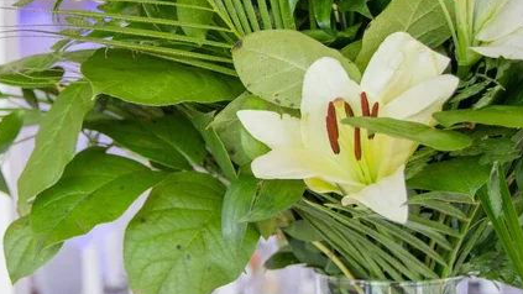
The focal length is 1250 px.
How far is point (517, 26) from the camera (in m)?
1.005
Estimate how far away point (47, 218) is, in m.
1.149
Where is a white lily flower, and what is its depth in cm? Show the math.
Location: (350, 146)
Edges: (261, 178), (449, 62)
Apparent size = sqrt((449 - 261)^2 + (178 - 62)^2) = 221 px
Actual size: about 18.3 cm
Depth = focal length * actual size / apparent size = 1250 * 18.3 / 221 = 103.5 cm
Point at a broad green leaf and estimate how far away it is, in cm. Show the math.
Location: (155, 79)
Edges: (82, 69), (240, 92)
Apparent size = sqrt((240 - 82)^2 + (92 - 69)^2) = 160 px
Actual size: about 13.8 cm
Depth = focal length * actual size / apparent size = 1250 * 13.8 / 160 = 107.8 cm
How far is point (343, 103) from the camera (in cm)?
103.8
